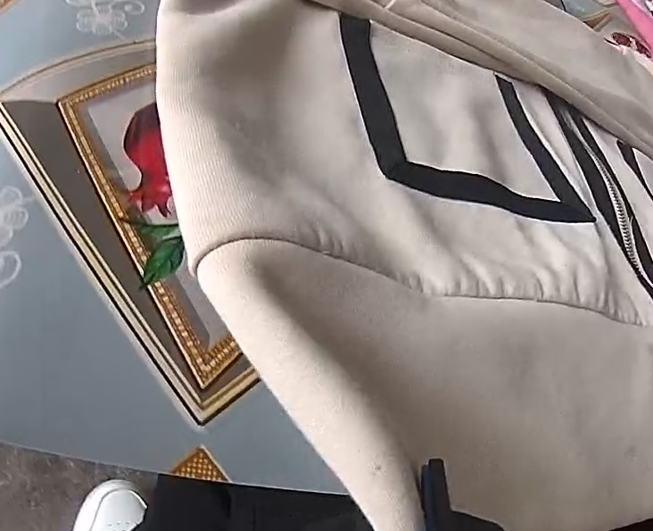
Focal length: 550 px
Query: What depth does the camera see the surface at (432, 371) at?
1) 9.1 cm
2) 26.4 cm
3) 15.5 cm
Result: 3
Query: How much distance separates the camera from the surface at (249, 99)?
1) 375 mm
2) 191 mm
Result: 2
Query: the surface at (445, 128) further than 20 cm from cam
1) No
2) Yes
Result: 2
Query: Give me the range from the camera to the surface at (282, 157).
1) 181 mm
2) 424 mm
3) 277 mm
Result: 1
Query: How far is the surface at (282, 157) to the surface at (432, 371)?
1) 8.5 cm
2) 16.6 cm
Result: 1
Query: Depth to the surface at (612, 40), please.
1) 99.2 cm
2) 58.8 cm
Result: 2
